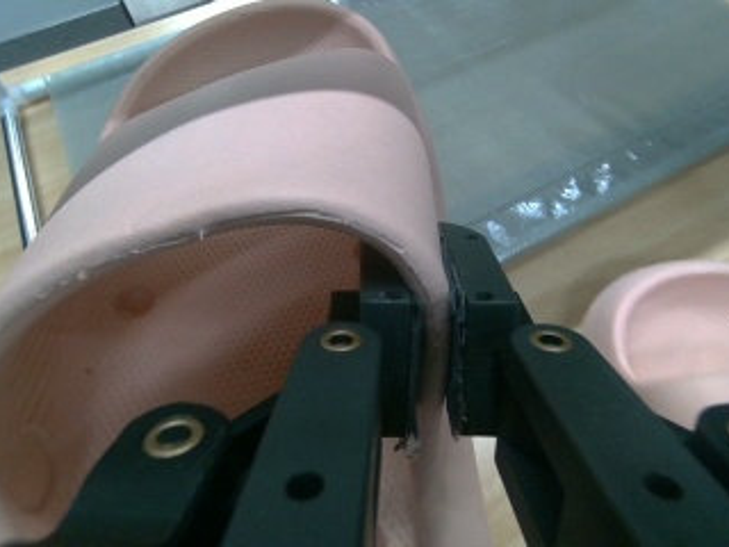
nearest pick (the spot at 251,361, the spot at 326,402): the spot at 326,402
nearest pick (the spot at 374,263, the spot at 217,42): the spot at 374,263
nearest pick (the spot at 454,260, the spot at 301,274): the spot at 454,260
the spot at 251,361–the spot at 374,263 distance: 7 centimeters
